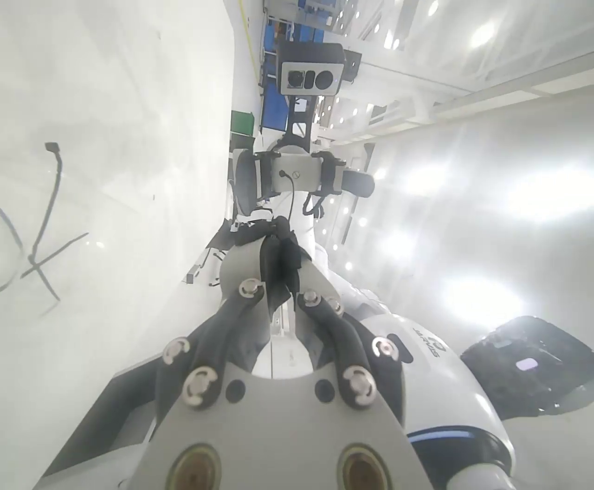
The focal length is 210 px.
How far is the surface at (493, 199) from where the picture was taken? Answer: 3.486 metres
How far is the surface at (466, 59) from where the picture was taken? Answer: 3.746 metres
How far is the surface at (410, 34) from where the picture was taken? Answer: 4.268 metres
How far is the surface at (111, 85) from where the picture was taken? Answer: 0.206 metres
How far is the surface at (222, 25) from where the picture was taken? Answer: 0.479 metres
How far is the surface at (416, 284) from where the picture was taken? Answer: 4.349 metres
